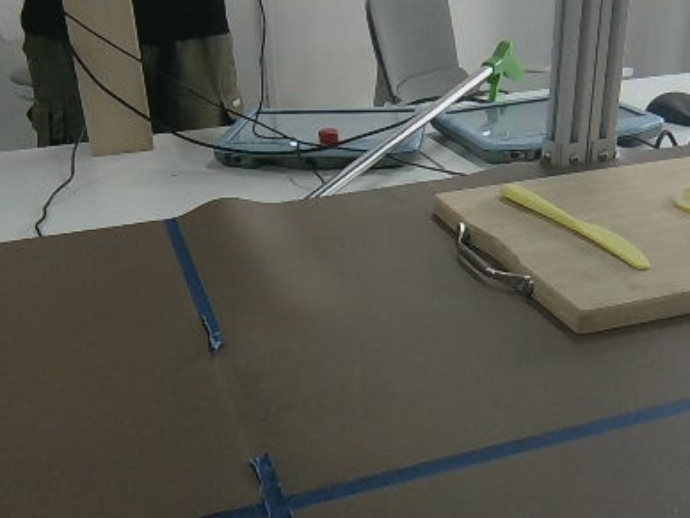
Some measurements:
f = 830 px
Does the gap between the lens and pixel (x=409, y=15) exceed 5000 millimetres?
No
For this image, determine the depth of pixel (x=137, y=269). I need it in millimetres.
It's 629 millimetres away.
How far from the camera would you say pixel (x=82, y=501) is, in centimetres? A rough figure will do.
That's 39 centimetres.
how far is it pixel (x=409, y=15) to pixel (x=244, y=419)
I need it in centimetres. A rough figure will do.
That's roughly 190 centimetres.
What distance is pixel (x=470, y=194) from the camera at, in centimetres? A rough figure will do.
About 69 centimetres.
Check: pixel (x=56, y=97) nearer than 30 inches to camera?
No
